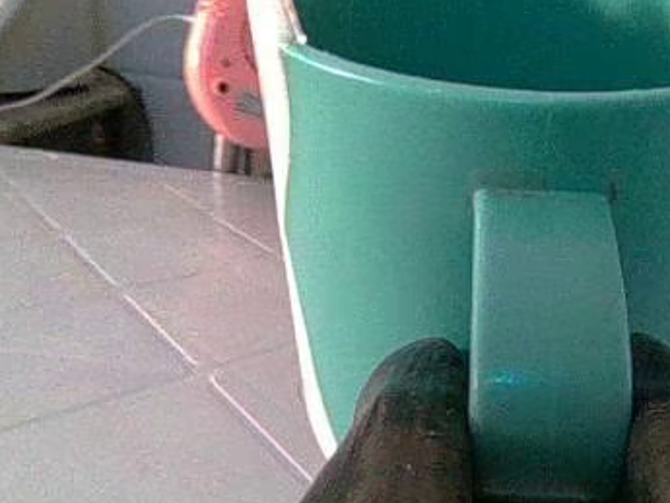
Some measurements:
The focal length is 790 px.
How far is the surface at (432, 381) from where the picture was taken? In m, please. 0.076 metres
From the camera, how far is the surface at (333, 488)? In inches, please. 2.6 inches
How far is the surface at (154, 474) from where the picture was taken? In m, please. 0.298 metres
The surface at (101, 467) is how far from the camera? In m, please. 0.300 metres
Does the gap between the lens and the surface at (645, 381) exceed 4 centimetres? yes
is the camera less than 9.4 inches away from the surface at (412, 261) yes
